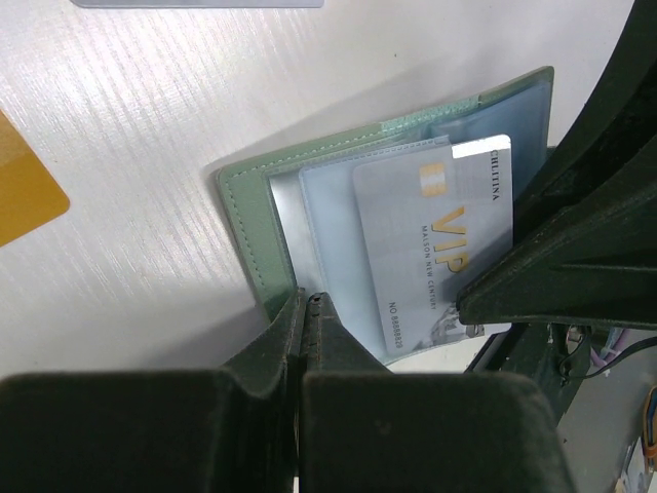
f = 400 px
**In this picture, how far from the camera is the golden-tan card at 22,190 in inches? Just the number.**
3.8

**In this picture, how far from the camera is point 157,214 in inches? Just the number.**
4.6

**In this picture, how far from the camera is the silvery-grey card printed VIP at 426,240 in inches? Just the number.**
5.7

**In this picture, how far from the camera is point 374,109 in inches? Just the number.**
6.7

